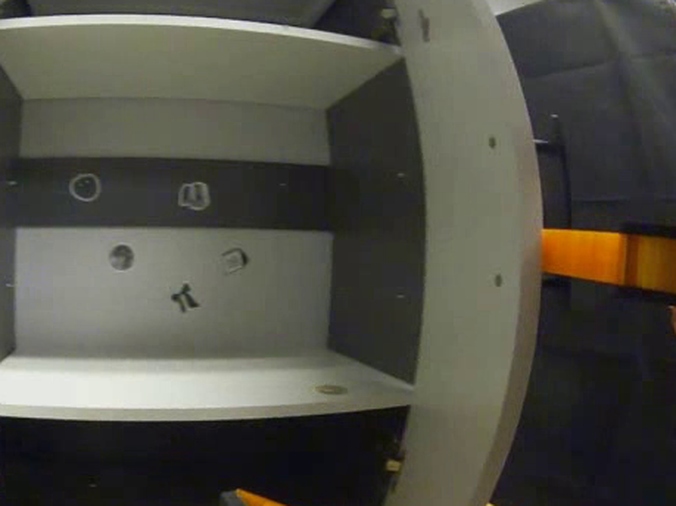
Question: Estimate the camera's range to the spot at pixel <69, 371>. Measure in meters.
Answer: 0.478

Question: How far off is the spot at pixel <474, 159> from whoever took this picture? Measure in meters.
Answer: 0.457

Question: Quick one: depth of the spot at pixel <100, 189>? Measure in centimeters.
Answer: 63.0

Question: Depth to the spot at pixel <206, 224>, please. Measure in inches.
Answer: 27.6

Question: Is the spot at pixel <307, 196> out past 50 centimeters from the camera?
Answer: yes

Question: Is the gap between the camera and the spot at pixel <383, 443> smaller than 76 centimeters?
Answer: yes

